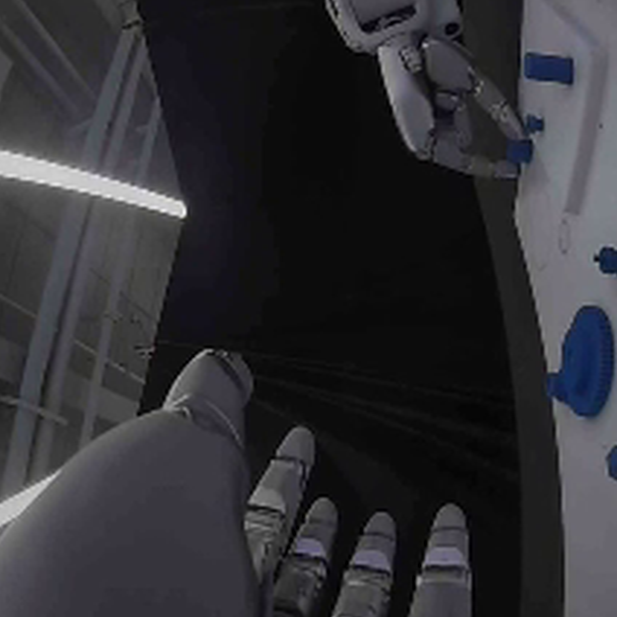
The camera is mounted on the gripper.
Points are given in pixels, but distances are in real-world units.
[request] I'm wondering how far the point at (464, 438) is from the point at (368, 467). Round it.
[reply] 23 centimetres
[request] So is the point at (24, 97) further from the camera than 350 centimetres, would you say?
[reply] no
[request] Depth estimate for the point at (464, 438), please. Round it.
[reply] 89 centimetres
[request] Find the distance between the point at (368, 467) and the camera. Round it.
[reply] 88 centimetres
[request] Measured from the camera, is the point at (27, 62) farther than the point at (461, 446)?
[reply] yes
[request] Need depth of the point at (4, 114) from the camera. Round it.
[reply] 217 centimetres
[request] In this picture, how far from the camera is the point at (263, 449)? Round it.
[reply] 98 centimetres
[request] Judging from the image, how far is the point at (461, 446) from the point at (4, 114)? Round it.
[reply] 307 centimetres
